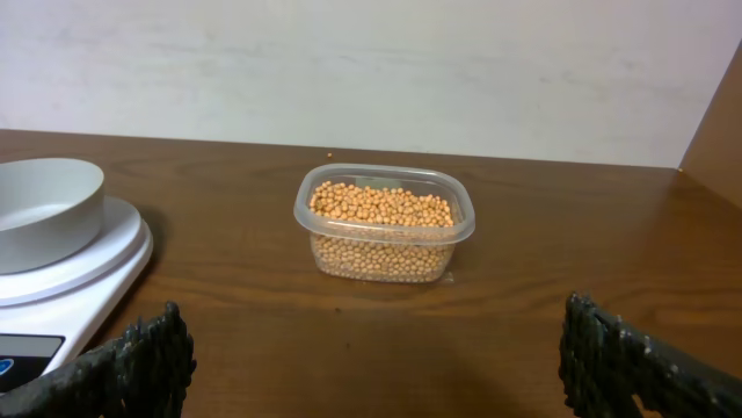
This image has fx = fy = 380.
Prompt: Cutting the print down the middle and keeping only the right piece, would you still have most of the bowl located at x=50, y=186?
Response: no

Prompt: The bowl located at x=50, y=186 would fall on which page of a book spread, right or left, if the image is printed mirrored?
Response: right

